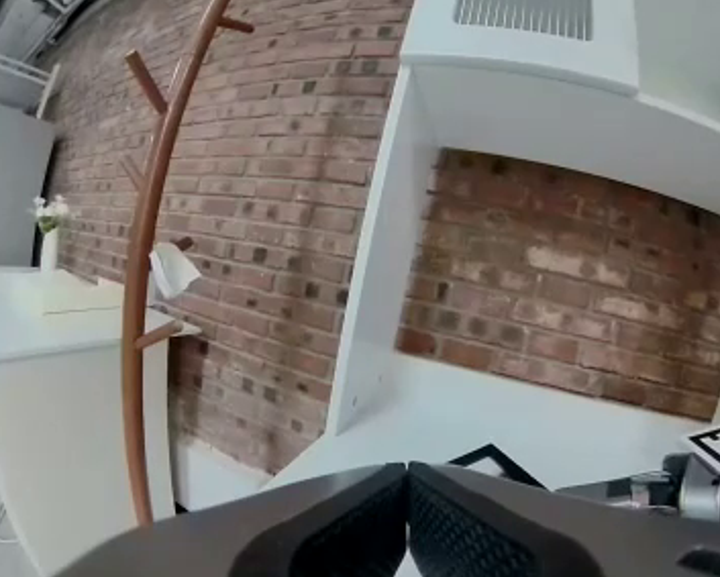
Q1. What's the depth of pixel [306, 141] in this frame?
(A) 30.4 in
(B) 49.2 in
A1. A

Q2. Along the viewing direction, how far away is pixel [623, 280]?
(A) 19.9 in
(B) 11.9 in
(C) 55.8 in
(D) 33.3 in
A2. A

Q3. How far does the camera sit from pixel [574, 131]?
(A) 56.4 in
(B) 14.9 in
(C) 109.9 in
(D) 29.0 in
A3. B

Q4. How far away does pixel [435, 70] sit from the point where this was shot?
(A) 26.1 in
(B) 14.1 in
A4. B

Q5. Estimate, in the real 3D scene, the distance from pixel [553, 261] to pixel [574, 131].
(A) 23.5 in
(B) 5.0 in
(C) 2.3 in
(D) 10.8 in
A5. D

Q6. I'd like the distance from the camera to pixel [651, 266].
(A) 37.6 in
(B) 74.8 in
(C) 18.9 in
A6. C

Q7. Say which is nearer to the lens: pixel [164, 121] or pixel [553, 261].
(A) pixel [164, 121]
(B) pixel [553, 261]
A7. A

